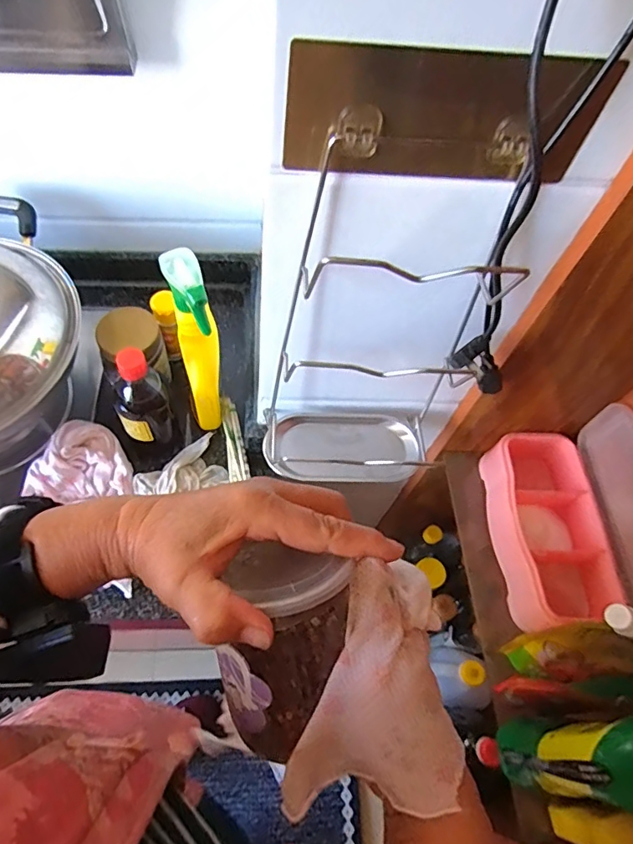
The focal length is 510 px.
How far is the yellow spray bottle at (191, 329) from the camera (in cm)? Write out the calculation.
Edge pixels: (176, 248), (219, 426)
True size ≈ 22.0 cm
Apparent size = √((219 − 176)² + (426 − 248)²) = 183 px
Depth = focal length × true size / apparent size = 510 × 22.0 / 183 = 61.3 cm
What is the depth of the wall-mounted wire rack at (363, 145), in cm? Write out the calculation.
Edge pixels: (367, 106), (288, 474)
True size ≈ 35.4 cm
Apparent size = √((367 − 288)² + (474 − 106)²) = 376 px
Depth = focal length × true size / apparent size = 510 × 35.4 / 376 = 48.0 cm
